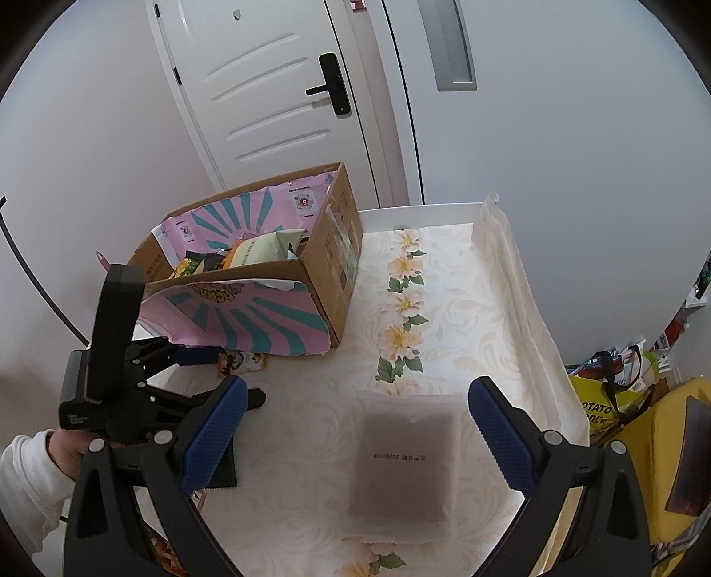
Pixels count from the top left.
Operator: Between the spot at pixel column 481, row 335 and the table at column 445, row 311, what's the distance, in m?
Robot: 0.042 metres.
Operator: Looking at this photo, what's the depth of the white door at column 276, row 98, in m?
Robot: 0.840 metres.
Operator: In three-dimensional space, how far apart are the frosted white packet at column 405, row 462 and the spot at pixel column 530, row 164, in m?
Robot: 0.345 metres.
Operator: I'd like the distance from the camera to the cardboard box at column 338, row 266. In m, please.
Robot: 0.231 metres.
